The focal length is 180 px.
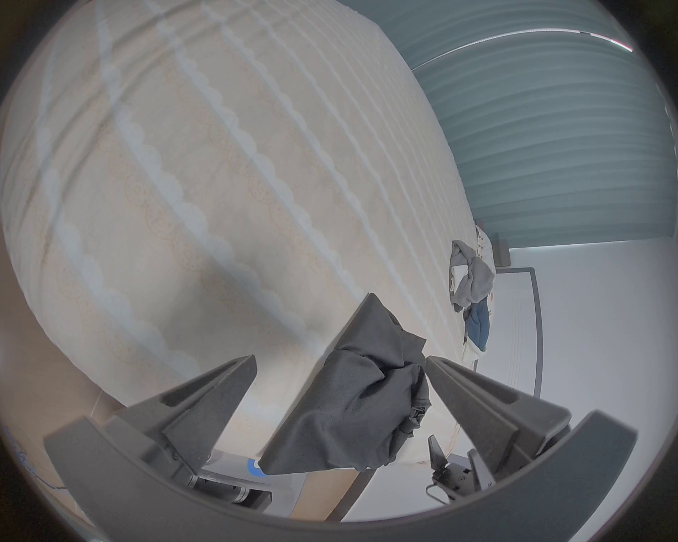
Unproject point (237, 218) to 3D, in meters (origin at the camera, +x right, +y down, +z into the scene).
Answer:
(-0.078, -0.040, 0.130)

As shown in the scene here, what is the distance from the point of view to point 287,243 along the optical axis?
160mm

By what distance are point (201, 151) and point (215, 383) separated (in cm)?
15.7

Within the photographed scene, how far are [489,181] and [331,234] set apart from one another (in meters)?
1.639

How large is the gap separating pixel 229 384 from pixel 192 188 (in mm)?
129

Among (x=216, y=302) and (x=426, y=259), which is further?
(x=426, y=259)

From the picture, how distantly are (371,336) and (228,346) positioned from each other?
0.488 feet

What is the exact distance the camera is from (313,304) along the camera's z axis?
17.6 centimetres

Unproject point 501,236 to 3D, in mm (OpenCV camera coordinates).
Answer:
(1569, -338, 1417)

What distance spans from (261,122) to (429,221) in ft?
1.322

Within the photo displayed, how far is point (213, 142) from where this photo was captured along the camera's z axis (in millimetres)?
113

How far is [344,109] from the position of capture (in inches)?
8.84

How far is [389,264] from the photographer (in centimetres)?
27.4

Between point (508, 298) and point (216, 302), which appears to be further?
point (508, 298)

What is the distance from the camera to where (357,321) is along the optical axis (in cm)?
20.1

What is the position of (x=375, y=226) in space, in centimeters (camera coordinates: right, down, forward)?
(5.1, -6.2, 25.2)

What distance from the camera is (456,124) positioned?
0.960m

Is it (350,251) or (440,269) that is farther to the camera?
(440,269)

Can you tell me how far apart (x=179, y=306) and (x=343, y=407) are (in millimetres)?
169

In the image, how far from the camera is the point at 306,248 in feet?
0.570

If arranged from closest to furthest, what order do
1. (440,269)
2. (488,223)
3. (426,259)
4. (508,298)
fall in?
1. (426,259)
2. (440,269)
3. (508,298)
4. (488,223)

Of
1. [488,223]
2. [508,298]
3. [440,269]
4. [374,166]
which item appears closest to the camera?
[374,166]
